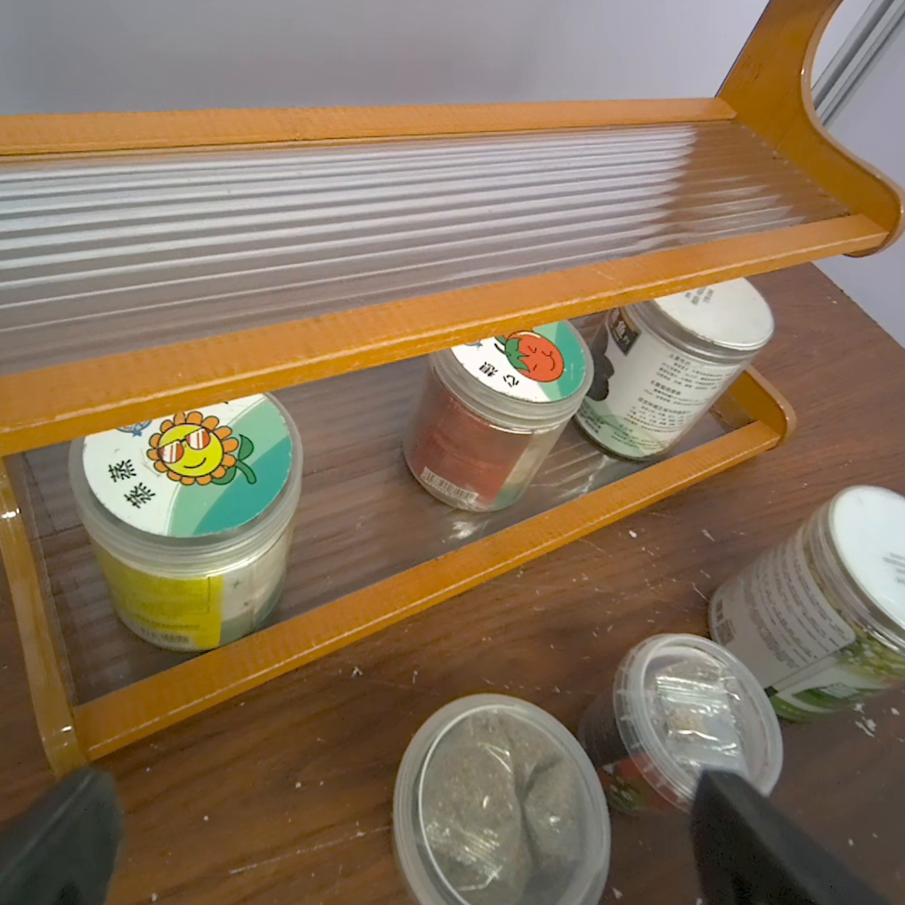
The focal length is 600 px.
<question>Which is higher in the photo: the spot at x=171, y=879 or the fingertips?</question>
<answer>In the photo, the fingertips appear higher than the spot at x=171, y=879.</answer>
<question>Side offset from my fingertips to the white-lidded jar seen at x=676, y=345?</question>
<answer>6.2 in to the right to line up with the white-lidded jar seen at x=676, y=345.</answer>
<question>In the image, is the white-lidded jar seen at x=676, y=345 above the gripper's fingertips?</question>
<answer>Yes.</answer>
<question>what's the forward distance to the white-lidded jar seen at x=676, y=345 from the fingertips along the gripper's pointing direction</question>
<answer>10.3 in in the pointing direction.</answer>
